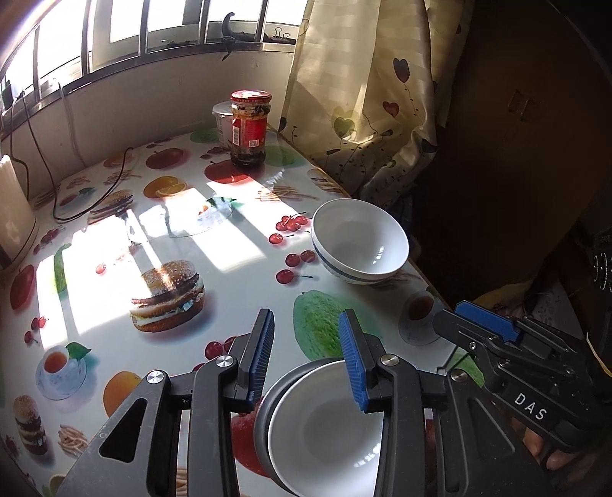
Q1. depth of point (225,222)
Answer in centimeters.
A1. about 30.6 centimetres

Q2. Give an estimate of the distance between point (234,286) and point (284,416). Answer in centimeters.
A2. about 15.7 centimetres

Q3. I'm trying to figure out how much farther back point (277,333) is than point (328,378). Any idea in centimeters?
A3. about 8.2 centimetres

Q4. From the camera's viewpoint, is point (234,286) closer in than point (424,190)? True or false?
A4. true

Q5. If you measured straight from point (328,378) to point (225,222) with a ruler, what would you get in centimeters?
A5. about 24.1 centimetres

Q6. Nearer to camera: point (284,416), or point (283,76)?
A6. point (284,416)

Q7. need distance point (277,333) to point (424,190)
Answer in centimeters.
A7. about 91.0 centimetres

